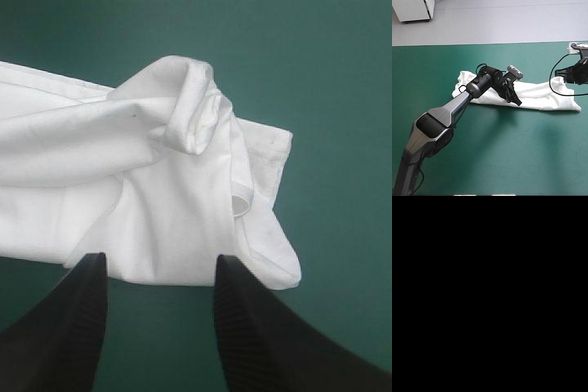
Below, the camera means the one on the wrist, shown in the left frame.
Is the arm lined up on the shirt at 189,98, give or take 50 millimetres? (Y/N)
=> Y
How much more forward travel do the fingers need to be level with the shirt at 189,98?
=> approximately 117 millimetres
